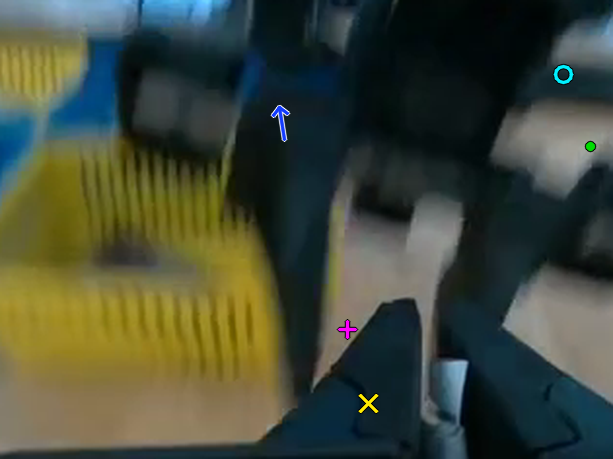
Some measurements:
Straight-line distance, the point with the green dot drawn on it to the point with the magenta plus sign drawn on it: 271 mm.
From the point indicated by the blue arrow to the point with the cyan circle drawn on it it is 428 mm.
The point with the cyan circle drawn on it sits 524 mm from the camera.
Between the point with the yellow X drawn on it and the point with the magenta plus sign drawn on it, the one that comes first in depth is the point with the yellow X drawn on it.
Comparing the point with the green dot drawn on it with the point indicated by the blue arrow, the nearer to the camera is the point indicated by the blue arrow.
